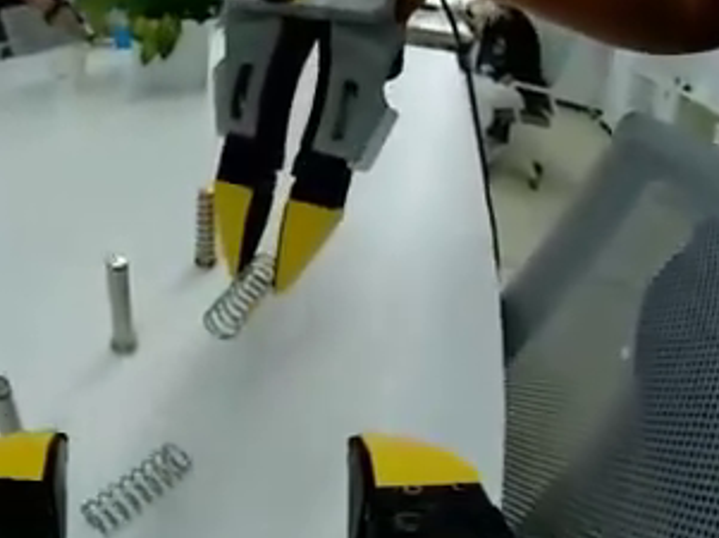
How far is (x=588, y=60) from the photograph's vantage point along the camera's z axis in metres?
4.726

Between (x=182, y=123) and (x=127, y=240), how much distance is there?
338 millimetres

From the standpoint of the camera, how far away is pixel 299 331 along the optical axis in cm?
30.5

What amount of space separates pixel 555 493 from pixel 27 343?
30.6cm

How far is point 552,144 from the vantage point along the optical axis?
431.1 cm

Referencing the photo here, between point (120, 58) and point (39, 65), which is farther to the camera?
point (120, 58)

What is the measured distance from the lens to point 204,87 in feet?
2.747

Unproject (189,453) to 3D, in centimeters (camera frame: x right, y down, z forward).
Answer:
(-7.3, 8.7, 21.3)

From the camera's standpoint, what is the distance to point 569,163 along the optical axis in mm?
3912

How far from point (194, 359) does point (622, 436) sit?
234 millimetres

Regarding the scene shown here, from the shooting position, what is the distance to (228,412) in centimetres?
24.0

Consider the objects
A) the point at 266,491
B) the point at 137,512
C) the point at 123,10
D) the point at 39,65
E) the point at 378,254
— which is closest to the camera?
the point at 137,512

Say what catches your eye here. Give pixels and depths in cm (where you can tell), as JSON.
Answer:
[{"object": "grey mesh chair", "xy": [660, 402]}, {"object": "loose spring", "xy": [137, 488], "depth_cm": 18.8}]

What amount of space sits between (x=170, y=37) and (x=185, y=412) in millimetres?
688

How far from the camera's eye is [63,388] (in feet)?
0.734

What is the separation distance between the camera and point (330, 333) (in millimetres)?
308

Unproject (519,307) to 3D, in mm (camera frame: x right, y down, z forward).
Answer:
(120, 30, 364)

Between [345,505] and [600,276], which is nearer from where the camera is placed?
[345,505]
